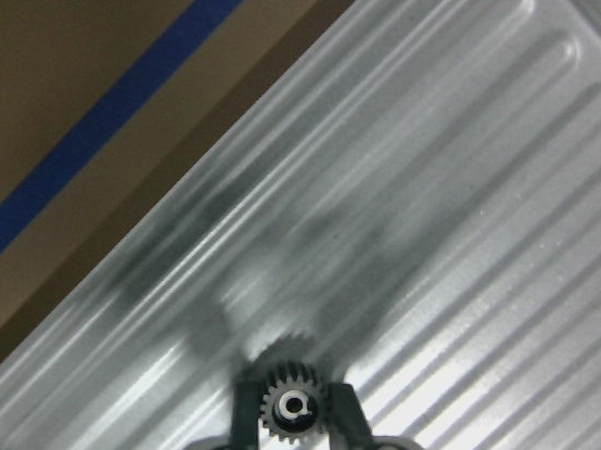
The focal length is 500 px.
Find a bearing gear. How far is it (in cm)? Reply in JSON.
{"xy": [293, 402], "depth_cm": 15.0}
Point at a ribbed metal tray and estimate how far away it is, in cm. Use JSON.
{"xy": [395, 217], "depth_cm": 15.0}
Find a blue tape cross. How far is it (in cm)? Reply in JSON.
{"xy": [9, 211], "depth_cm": 15.1}
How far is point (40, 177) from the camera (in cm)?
14.9
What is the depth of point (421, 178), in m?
0.149
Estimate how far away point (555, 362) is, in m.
0.156
